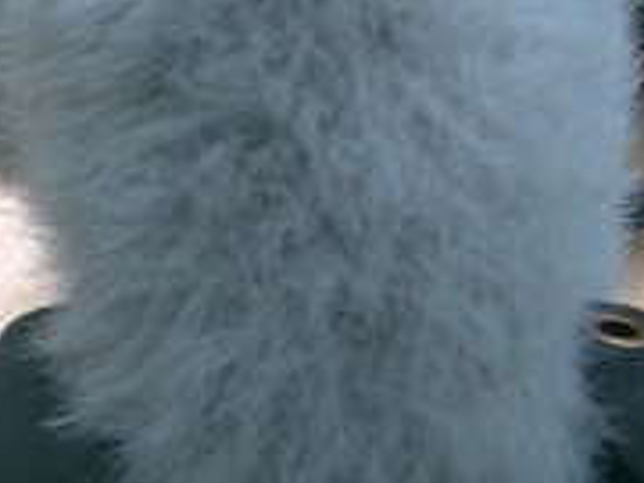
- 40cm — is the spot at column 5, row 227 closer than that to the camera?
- yes
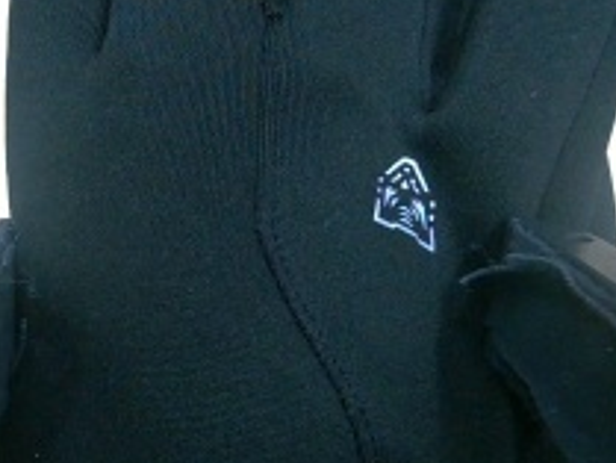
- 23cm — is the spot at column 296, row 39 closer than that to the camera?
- yes
